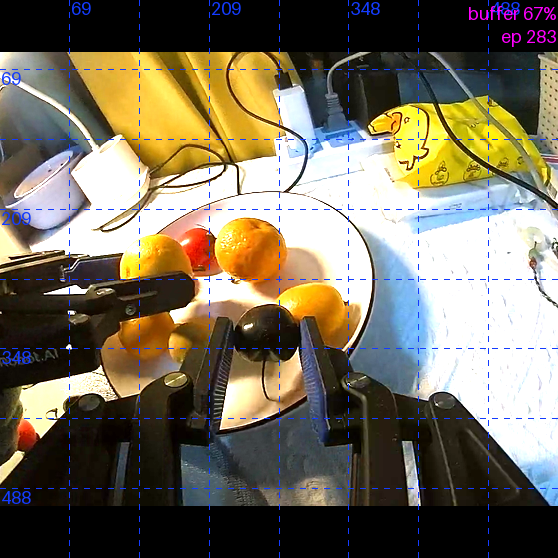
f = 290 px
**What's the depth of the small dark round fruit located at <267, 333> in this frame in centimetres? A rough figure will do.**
~11 cm

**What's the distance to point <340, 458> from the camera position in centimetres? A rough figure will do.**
~12 cm

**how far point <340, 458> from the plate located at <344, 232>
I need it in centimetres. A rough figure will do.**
~13 cm

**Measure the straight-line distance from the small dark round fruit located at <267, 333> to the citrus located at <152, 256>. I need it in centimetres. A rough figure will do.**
~8 cm

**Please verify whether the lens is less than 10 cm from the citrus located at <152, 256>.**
no

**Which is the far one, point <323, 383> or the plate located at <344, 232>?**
the plate located at <344, 232>

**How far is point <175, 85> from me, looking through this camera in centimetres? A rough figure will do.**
~25 cm

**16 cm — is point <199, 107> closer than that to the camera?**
no

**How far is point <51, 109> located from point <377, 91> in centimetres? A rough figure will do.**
~40 cm

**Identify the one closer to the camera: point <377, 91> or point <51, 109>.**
point <377, 91>

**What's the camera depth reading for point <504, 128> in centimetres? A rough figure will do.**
~13 cm

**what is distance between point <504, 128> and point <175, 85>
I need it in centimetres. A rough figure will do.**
~31 cm

